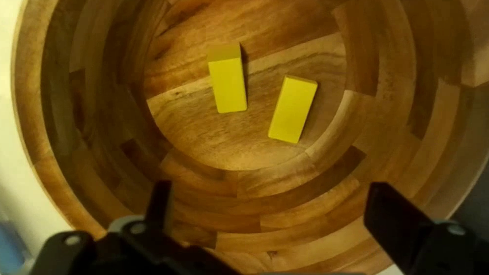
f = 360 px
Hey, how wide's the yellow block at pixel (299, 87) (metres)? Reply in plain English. To grasp the yellow block at pixel (299, 87), the gripper must open about 0.030 m.
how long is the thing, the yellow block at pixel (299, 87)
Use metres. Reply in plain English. Tip to tip, the yellow block at pixel (299, 87) measures about 0.061 m.
